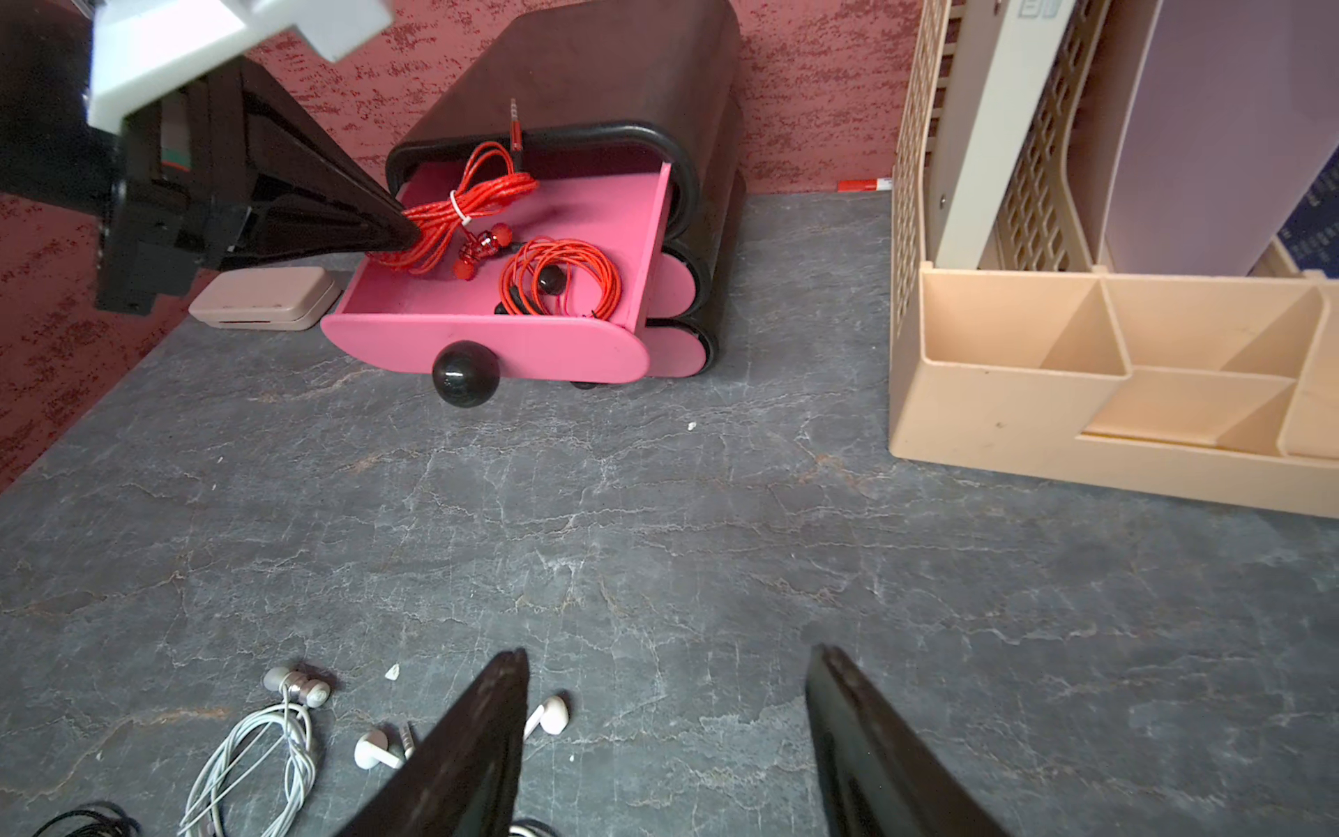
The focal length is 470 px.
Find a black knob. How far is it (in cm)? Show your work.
Pixel: (467, 373)
Endpoints: (432, 373), (499, 373)
Apparent size = 499 - 432 = 67 px
Physical size ≈ 3.0 cm
Depth = focal length × physical size / apparent size = 470 × 3.0 / 67 = 21.0 cm
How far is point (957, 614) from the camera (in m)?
0.251
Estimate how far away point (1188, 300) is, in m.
0.229
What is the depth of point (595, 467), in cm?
34.5
